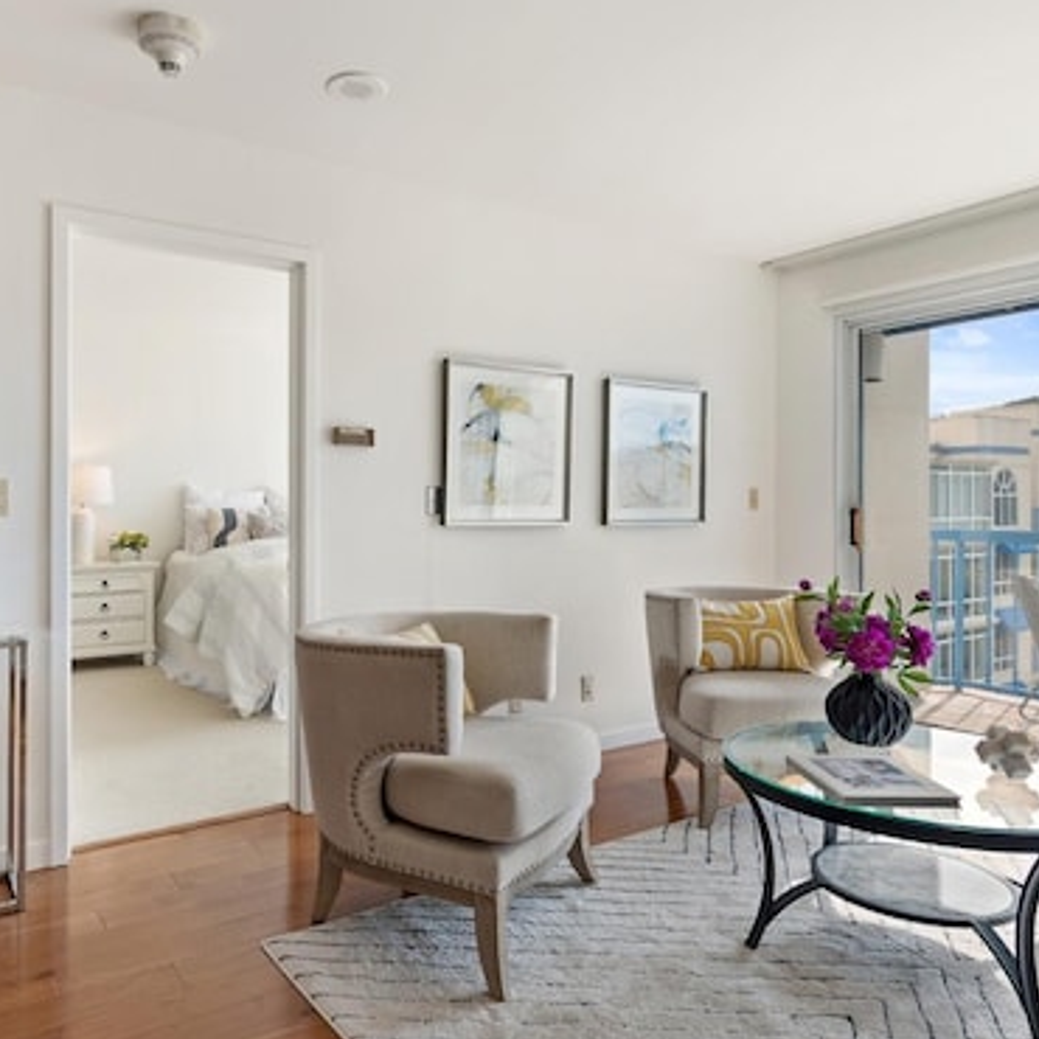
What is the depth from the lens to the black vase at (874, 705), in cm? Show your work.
Edges: (823, 709), (912, 709)
True size across the line of sight: about 24.1 cm
Size in pixels = 912 - 823 = 89 px
Focal length: about 890 px
Depth = focal length * true size / size in pixels = 890 * 24.1 / 89 = 241.0 cm
